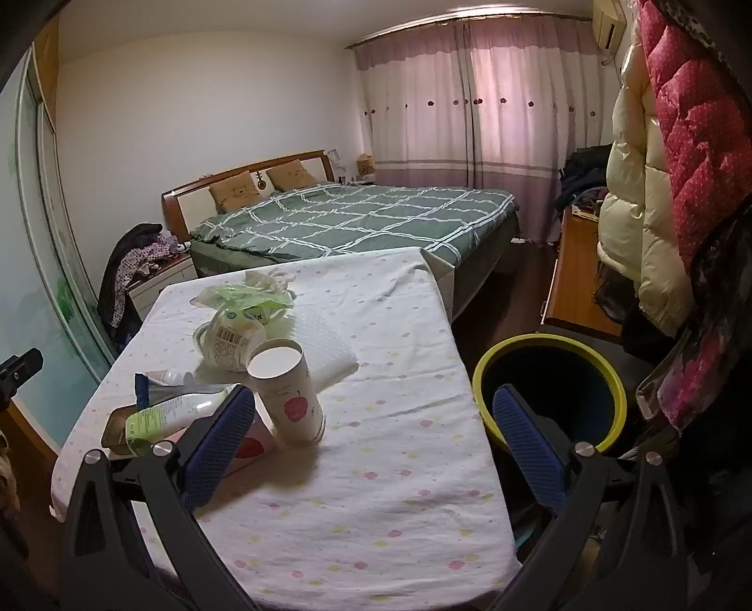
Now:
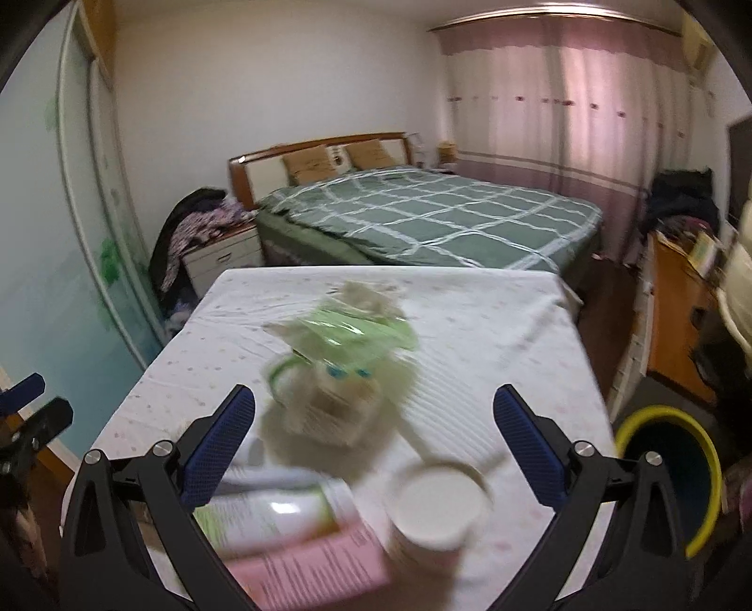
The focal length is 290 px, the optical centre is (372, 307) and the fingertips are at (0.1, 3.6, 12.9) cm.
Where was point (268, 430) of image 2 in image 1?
[200, 375]
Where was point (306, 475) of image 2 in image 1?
[219, 386]
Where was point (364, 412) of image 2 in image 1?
[249, 338]
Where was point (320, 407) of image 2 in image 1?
[223, 337]
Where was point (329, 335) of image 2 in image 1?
[226, 296]
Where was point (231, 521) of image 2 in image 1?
[169, 410]
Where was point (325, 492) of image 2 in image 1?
[227, 389]
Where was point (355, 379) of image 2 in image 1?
[243, 319]
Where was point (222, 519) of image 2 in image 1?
[164, 411]
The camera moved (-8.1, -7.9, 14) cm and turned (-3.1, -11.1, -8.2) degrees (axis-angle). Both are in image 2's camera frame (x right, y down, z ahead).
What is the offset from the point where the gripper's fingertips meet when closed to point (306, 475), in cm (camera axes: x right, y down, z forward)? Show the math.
Match in image 1: (219, 386)
Lens distortion: too large to triangulate
Depth by eye ≈ 19.7 cm
Right of the camera ≈ -5.3 cm
Down from the camera ≈ 13.3 cm
Offset = (right, down, depth) − fingertips = (-5.3, 13.3, 19.7) − (0.1, 3.6, 12.9) = (-5.4, 9.7, 6.8) cm
Between the fingers? no
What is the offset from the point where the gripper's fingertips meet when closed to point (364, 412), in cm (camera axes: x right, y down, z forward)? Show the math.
Match in image 1: (249, 338)
Lens distortion: small
With the camera's turn undone = (249, 338) rotated by (3.1, 11.1, 8.2) degrees = (309, 308)
Shift in y = 308 − 412 = -104 px
Pixels from centre = 308 − 307 = 1 px
Depth = (focal length × move down − pixels from centre × move ahead) / shift = (290 × (-7.9) − 1 × 14) / (-104) = (-2291 − 14) / (-104) = -2305 / (-104) = 22.2 cm
Right of the camera ≈ -0.7 cm
Down from the camera ≈ 8.4 cm
Offset = (right, down, depth) − fingertips = (-0.7, 8.4, 22.2) − (0.1, 3.6, 12.9) = (-0.8, 4.8, 9.3) cm
Between the fingers? no
